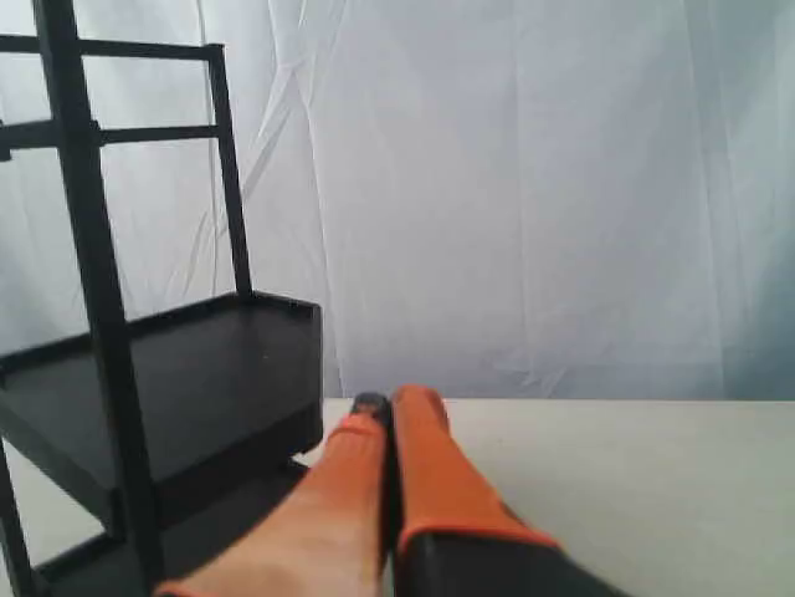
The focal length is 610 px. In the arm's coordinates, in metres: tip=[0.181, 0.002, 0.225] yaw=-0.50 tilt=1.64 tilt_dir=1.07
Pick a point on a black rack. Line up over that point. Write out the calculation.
Black rack: pixel (175, 387)
Where the gripper would land: below the image
Error right in the image: about -0.135 m
Error up in the image: about 0.222 m
Image right, in the arm's axes = (cos(yaw), sin(yaw)) = (cos(-0.50), sin(-0.50)) = (0.878, -0.479)
Image up, in the arm's axes = (-sin(yaw), cos(yaw)) = (0.479, 0.878)
Move = error right * image right + error up * image up = -0.135 * (0.878, -0.479) + 0.222 * (0.479, 0.878) = (-0.012, 0.260) m
Goal = tip + move = (0.181, 0.002) + (-0.012, 0.260) = (0.169, 0.262) m
Distance to move = sqrt((-0.012)^2 + 0.260^2) = 0.260 m
Lined up before moving (within 0.02 m)? 0.260 >= 0.02, so no
